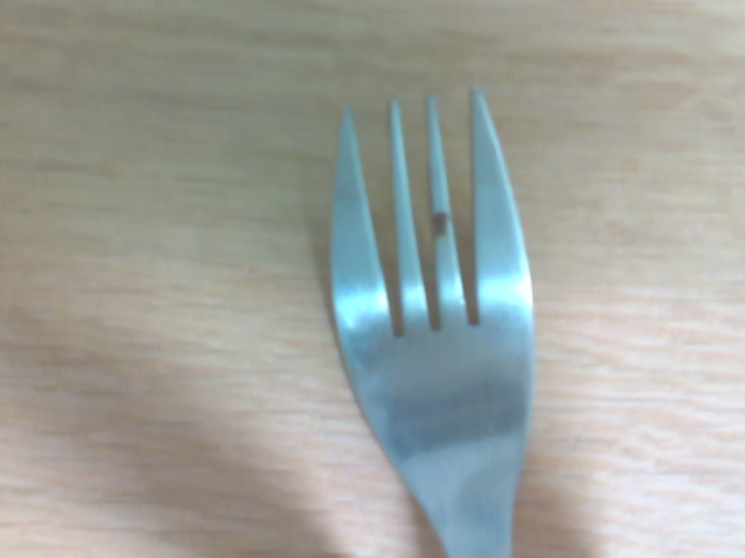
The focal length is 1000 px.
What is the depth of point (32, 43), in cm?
15.0
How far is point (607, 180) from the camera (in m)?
0.147
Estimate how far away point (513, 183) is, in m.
0.148
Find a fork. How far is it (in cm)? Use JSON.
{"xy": [445, 392], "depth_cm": 14.2}
